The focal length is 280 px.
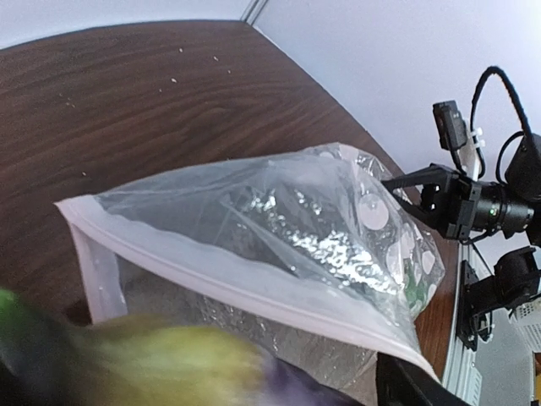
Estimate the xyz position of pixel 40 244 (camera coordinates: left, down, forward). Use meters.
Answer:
(0.171, 0.024, 0.156)

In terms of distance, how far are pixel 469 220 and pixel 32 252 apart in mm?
387

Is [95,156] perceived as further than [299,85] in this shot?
No

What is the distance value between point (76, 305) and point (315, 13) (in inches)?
26.53

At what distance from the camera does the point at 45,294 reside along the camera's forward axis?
143 mm

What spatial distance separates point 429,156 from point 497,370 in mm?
484

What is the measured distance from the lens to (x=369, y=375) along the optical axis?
0.24 metres

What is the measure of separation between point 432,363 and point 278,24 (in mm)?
743

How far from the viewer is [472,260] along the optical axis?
54.6 centimetres

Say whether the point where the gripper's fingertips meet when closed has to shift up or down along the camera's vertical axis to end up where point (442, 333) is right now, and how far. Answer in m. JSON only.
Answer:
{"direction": "down", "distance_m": 0.131}

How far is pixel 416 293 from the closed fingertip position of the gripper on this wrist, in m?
0.22

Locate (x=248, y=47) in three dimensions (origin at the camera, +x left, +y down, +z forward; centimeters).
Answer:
(5.6, -31.0, 47.7)

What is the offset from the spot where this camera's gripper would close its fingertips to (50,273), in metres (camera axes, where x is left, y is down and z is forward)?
(0.160, -0.010, 0.059)

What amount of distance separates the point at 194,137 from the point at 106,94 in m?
0.11

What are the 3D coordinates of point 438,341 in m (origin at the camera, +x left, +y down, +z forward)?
(-0.233, 0.188, 0.339)

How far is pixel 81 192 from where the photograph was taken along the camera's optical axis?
19.2 cm

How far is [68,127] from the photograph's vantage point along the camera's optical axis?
8.28 inches

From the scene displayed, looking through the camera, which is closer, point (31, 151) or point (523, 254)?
point (31, 151)

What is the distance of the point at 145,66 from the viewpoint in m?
0.31

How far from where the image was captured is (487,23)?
36.2 cm

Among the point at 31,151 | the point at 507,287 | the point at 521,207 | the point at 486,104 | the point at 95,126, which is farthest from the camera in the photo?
the point at 486,104

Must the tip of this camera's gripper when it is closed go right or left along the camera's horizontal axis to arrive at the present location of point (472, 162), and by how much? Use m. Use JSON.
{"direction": "right", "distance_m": 0.210}

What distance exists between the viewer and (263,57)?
0.48 meters

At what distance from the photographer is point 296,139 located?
38.8 cm

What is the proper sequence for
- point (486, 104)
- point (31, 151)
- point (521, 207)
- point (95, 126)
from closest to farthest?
point (31, 151) → point (95, 126) → point (521, 207) → point (486, 104)

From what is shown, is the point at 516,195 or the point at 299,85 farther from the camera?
the point at 299,85

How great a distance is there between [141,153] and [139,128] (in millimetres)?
34
